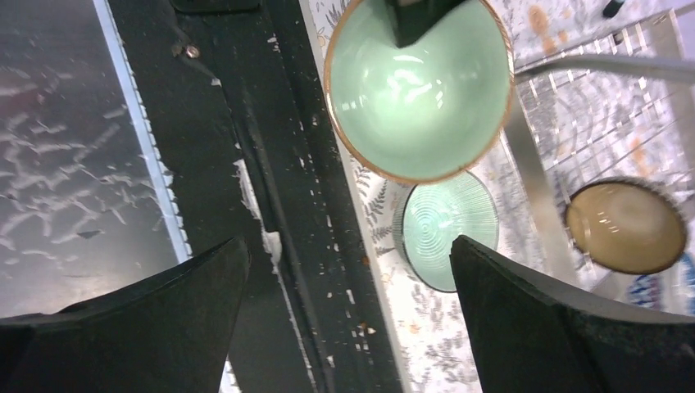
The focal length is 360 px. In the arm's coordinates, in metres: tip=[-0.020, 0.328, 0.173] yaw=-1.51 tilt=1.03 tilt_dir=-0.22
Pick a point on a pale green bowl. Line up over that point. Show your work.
Pale green bowl: at (418, 97)
Going straight down, the gripper lands at: (270, 239)
Error right in the image ≈ 0.081 m
Error up in the image ≈ 0.099 m
Image right, in the arm's axes = (cos(yaw), sin(yaw)) = (cos(-1.51), sin(-1.51)) = (0.061, -0.998)
Image up, in the arm's axes = (-sin(yaw), cos(yaw)) = (0.998, 0.061)
Move = error right × image right + error up × image up = 0.081 × (0.061, -0.998) + 0.099 × (0.998, 0.061) = (0.104, -0.075) m
Target = tip + move = (-0.020, 0.328) + (0.104, -0.075) = (0.084, 0.253) m
Length of the move = √(0.104² + (-0.075)²) = 0.128 m
Lined up before moving (within 0.02 m)? 0.128 ≥ 0.02, so no
